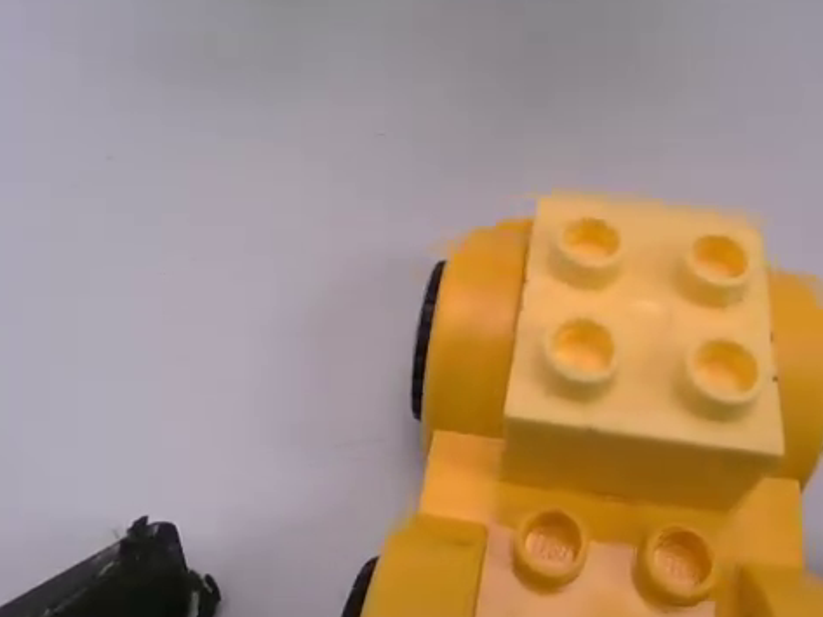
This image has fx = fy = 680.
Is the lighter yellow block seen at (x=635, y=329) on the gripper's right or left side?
Right
